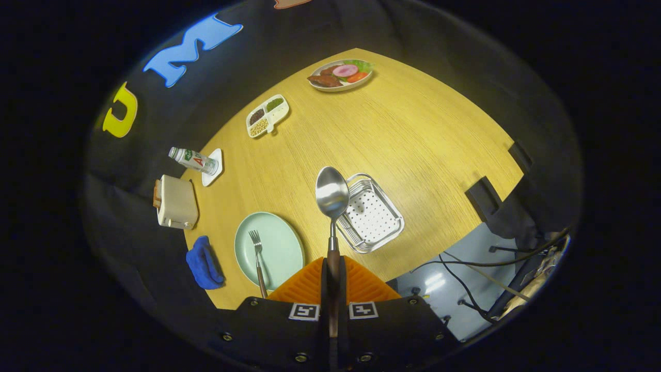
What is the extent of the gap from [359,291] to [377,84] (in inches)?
20.95

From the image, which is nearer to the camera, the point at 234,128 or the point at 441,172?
the point at 441,172

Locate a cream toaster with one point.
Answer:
(176, 203)

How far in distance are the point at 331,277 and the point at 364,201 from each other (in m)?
0.193

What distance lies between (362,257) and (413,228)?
0.108 meters

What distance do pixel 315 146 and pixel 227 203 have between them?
314 millimetres

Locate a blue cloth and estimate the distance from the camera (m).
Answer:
(204, 263), 0.335 m

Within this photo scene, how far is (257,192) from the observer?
395mm

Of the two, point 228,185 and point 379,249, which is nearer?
point 379,249

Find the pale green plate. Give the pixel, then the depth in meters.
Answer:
(276, 250), 0.325 meters

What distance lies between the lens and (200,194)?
506mm

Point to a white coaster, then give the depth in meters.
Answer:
(216,171), 0.482 meters

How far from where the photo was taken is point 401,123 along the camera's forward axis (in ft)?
1.075

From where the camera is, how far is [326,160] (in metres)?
0.358

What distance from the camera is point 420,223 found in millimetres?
265

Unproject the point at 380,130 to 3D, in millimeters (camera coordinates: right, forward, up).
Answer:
(97, 339, 155)

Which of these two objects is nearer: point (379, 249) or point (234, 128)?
point (379, 249)

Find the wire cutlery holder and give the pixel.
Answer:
(373, 214)

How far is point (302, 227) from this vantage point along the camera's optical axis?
0.330 m

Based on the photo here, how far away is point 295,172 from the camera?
0.375m

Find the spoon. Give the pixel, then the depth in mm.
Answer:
[332, 196], 158 mm

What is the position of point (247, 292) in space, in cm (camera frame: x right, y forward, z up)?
(-22.9, 32.1, -29.6)

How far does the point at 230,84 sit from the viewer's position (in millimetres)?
426
